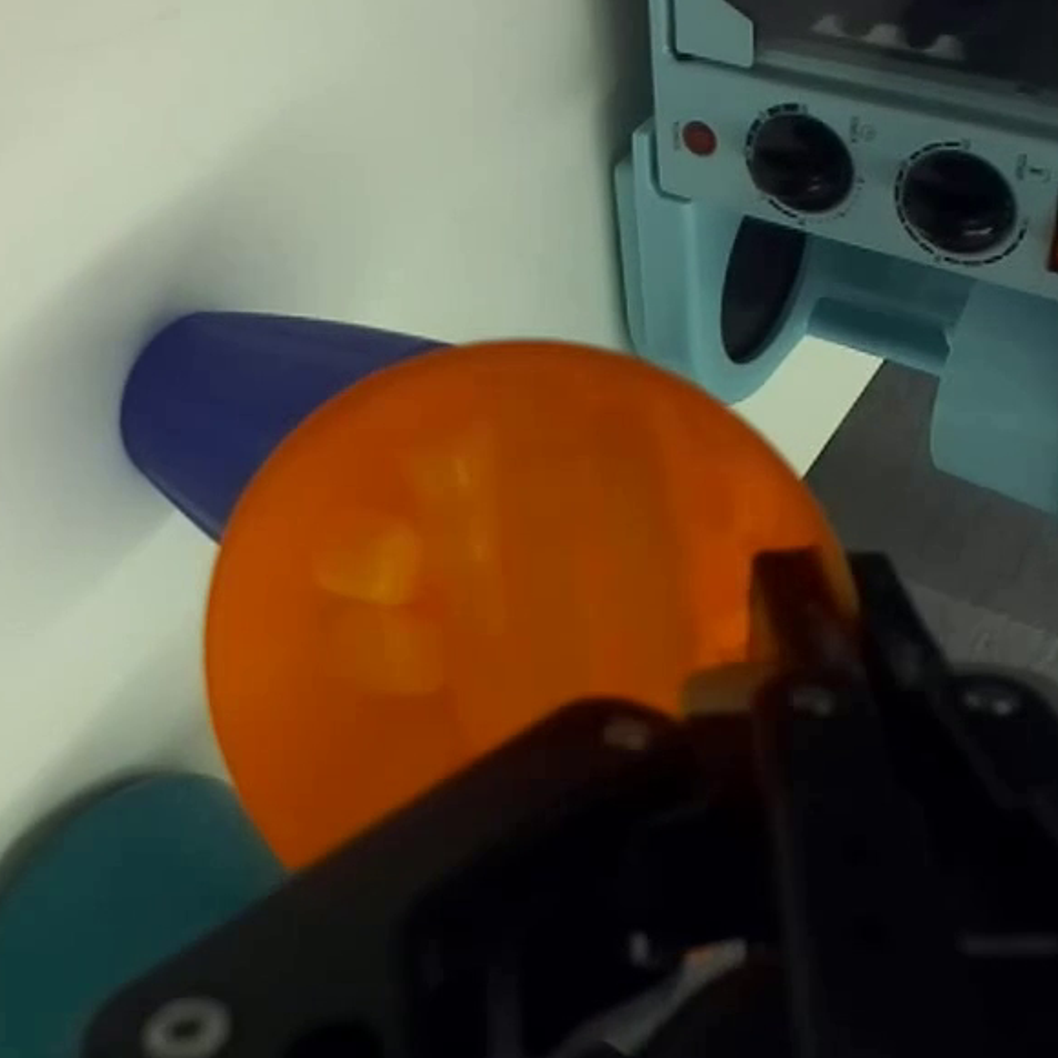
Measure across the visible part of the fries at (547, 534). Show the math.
Physical size: about 8.1 cm
Edges: (205, 674), (771, 443)
Size in the image = sqrt((771 - 205)^2 + (674 - 443)^2) = 611 px
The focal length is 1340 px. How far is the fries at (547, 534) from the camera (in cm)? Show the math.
Depth = focal length * physical size / size in the image = 1340 * 8.1 / 611 = 17.8 cm
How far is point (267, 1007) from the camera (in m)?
0.09
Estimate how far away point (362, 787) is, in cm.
17.2
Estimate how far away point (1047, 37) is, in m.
0.40
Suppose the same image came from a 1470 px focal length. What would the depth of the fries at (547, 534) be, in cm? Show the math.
Depth = focal length * physical size / size in the image = 1470 * 8.1 / 611 = 19.5 cm
